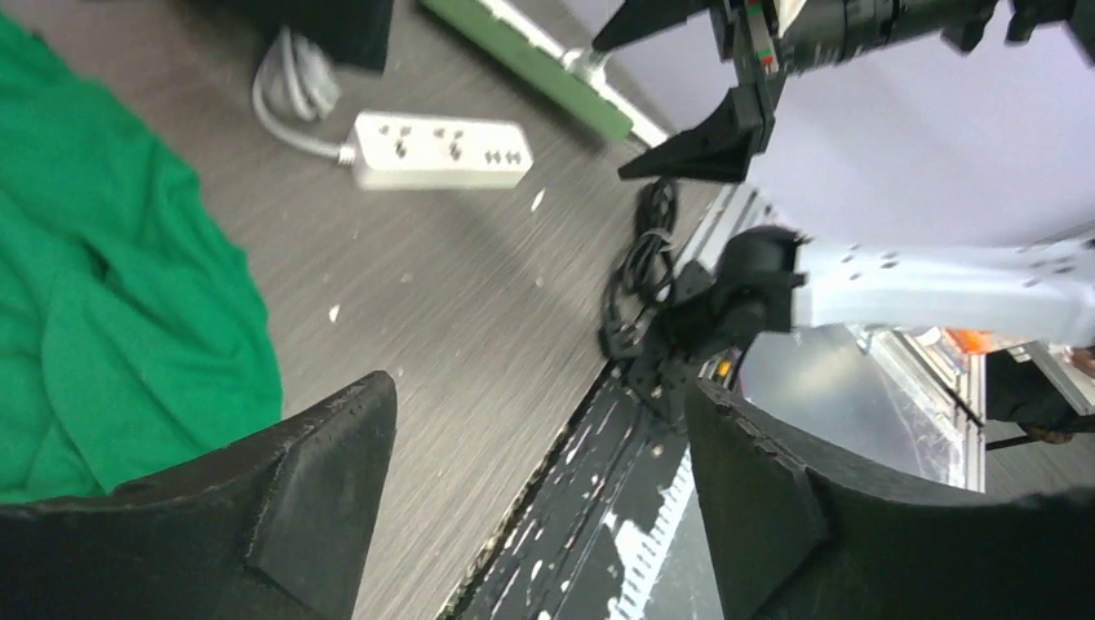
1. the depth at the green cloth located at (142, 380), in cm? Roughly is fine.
About 29 cm.
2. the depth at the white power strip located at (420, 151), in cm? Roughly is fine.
About 45 cm.
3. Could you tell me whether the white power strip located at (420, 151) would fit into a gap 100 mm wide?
Yes
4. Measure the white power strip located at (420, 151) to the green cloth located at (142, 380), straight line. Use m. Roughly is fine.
Roughly 0.26 m in a straight line.
